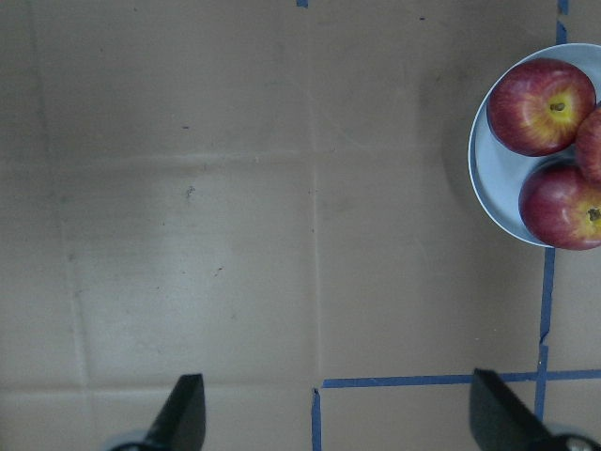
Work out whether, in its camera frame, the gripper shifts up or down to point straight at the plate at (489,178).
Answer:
Up, toward the plate at (489,178).
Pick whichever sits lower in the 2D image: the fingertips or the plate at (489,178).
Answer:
The fingertips are lower in the 2D image.
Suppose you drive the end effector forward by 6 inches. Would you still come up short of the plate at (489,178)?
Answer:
Yes.
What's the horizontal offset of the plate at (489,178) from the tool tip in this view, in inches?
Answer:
About 6.4 inches right, I think.
